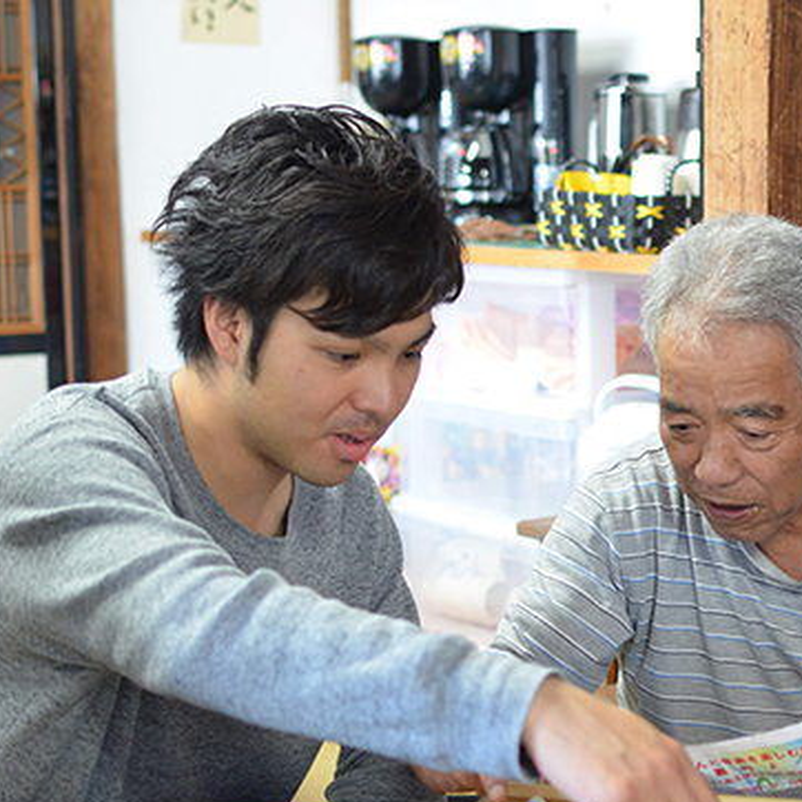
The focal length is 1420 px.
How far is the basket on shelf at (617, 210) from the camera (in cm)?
275.8
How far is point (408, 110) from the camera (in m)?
3.854
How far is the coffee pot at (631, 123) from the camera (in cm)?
327.3
